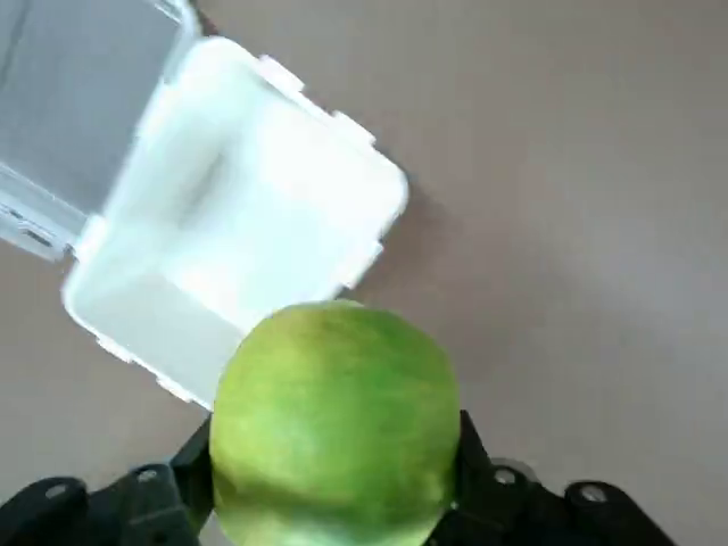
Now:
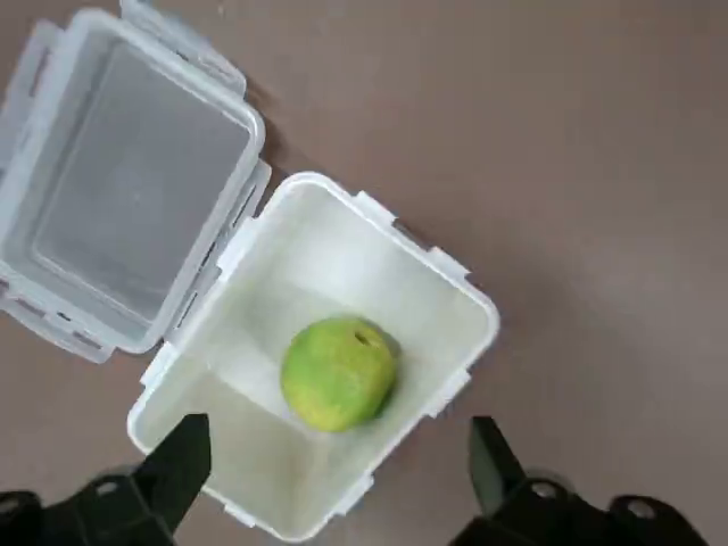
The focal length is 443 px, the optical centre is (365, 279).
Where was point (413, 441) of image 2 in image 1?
hidden
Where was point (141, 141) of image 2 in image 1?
[81, 38]
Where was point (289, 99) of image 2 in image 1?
out of view
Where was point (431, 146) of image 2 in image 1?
[361, 40]
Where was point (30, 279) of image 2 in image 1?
out of view
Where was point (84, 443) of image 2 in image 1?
[46, 345]
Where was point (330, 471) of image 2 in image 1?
hidden
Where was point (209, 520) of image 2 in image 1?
[166, 421]
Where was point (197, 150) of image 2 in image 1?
[136, 47]
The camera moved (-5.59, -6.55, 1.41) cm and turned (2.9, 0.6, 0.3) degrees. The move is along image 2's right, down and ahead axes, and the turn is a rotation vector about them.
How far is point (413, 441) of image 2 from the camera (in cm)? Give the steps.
Match in image 1: hidden, so can't triangulate
Depth by eye ≈ 38.9 cm
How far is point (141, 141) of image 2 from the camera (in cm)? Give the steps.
Match in image 1: (81, 38)
Lens distortion: small
Corrected for the turn = (81, 38) rotated by (-2.9, -0.6, -0.3) degrees = (81, 66)
Parallax in y = 66 - 141 = -75 px
Pixels from centre = 66 - 279 = -213 px
Depth = (focal length * move down - pixels from centre * move ahead) / parallax = (443 * (-6.55) - (-213) * 1.41) / (-75) = (-2901.65 - (-300.33)) / (-75) = -2601.32 / (-75) = 34.7 cm
